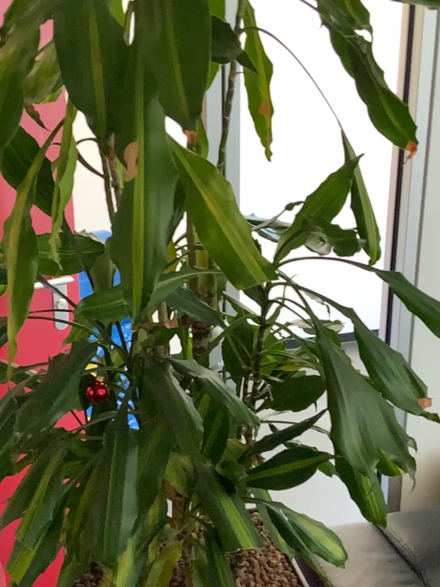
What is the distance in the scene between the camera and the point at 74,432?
41.8 inches

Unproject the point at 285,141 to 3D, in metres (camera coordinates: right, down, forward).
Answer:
(0.34, -0.79, 4.02)

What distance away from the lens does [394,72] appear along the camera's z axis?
1793mm

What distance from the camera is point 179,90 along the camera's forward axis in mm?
634

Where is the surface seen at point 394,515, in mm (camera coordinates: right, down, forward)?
(381, 485, 1675)

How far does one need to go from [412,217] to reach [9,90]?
126 cm

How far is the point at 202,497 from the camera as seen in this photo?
41.3 inches

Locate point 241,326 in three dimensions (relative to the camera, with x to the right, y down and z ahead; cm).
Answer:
(3, 5, 117)

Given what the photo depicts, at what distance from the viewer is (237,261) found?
0.84 metres

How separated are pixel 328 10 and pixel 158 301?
1.30 ft

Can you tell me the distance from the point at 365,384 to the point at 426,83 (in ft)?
3.10

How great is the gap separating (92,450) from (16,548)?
16 cm

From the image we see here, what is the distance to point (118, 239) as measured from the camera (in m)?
0.83

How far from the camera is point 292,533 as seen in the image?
103 cm

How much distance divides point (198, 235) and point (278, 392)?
425 mm

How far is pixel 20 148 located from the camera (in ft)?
2.49

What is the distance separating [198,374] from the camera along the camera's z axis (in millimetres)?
1025

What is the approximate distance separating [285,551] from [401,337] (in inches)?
36.3
